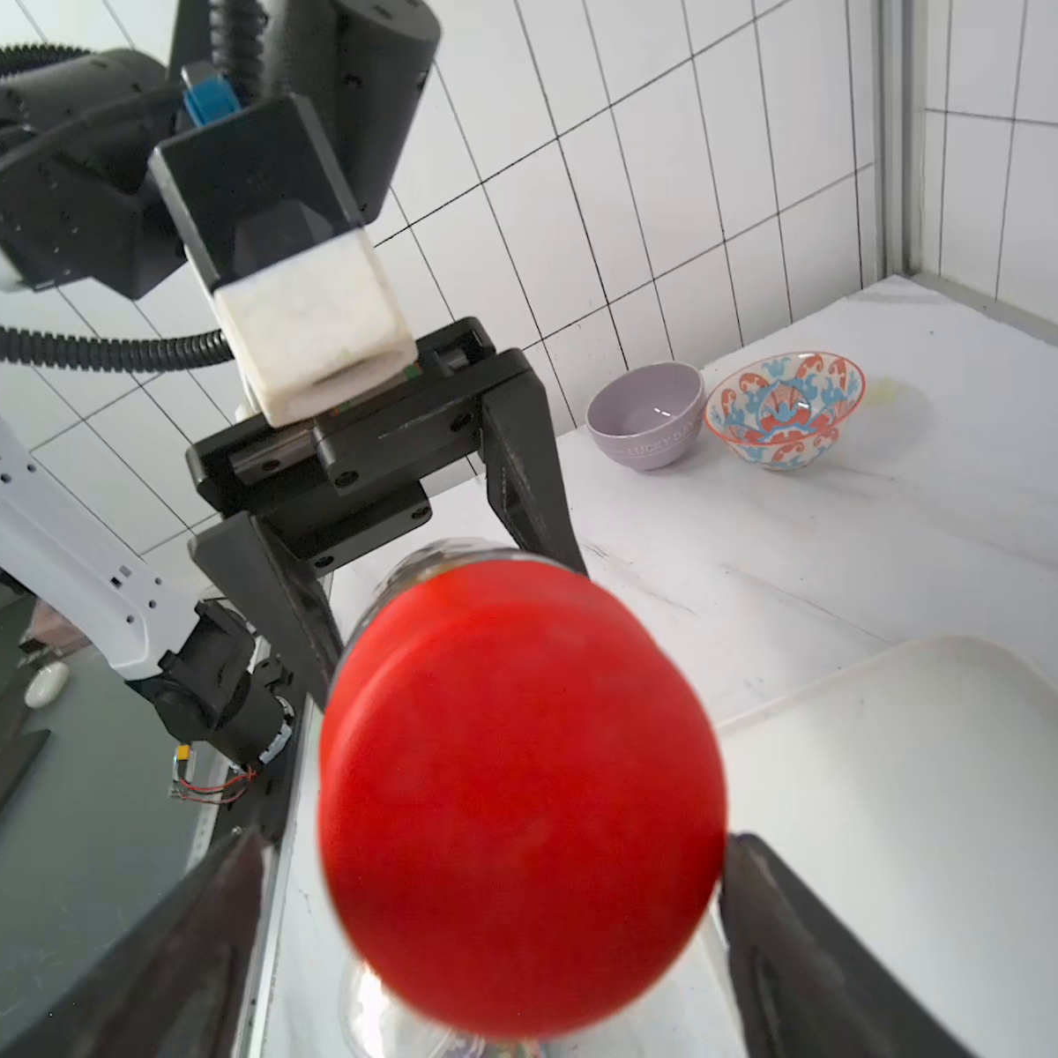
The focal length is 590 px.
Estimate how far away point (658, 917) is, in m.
0.086
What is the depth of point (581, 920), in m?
0.085
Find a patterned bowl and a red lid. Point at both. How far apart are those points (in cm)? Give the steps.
Patterned bowl: pixel (786, 406), depth ≈ 54.2 cm
Red lid: pixel (521, 787), depth ≈ 8.3 cm
Difference across the image ≈ 30.3 cm
Depth difference = 54.2 - 8.3 = 45.9 cm
Total distance = sqrt(difference across the image^2 + depth difference^2) = sqrt(30.3^2 + 45.9^2) = 55.0 cm
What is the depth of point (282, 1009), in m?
0.386
